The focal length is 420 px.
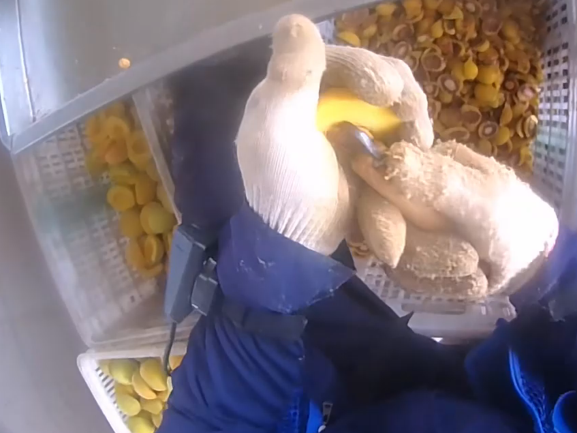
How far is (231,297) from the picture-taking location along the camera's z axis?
271 mm

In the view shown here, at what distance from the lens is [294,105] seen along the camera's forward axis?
20.5cm

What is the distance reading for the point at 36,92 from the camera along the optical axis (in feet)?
1.575

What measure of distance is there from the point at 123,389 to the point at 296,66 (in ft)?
2.550

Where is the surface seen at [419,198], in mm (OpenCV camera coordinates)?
(72, -10, 223)

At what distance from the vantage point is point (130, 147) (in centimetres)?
81.6

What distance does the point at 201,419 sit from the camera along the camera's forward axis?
0.980 feet

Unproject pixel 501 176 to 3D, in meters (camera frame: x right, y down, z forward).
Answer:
(0.125, -0.024, 0.224)

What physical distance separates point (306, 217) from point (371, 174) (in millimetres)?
44

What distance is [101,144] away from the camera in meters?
0.839

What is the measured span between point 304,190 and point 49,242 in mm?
688

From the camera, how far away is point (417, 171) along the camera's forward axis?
0.218 metres

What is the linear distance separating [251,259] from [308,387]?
0.237 m

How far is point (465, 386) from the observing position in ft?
1.088

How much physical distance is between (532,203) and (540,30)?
17.08 inches

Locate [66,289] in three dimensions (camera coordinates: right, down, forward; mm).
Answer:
(-426, 139, 715)

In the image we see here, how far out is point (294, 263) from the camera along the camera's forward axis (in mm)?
251
